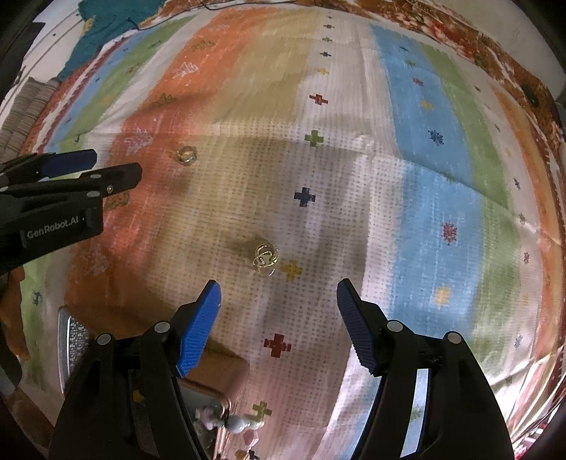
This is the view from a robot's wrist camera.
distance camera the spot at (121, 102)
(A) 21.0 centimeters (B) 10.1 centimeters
(A) 21.0 centimeters

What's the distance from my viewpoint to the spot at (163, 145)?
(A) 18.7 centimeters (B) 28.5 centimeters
(A) 18.7 centimeters

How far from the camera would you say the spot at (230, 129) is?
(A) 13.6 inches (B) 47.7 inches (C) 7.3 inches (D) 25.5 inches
(C) 7.3 inches

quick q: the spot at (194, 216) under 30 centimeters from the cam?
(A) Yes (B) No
(A) Yes

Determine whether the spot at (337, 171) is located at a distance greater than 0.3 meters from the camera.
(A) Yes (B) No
(B) No

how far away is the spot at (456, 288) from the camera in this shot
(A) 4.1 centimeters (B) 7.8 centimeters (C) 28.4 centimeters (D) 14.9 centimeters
(D) 14.9 centimeters

